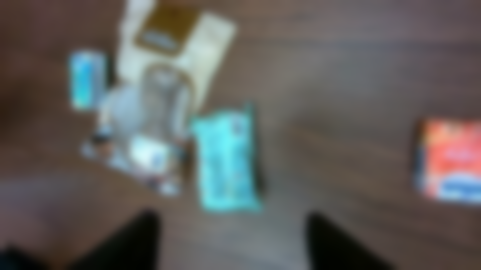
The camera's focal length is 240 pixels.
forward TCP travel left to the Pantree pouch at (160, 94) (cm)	21.2
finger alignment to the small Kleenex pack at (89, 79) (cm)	left 19.3, up 0.7
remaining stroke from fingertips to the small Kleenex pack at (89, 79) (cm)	23.8
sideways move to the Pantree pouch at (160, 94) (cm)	left 9.5
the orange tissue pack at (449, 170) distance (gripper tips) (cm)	23.0
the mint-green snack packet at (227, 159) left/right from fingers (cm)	left 1.4
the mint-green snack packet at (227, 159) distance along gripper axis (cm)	17.9
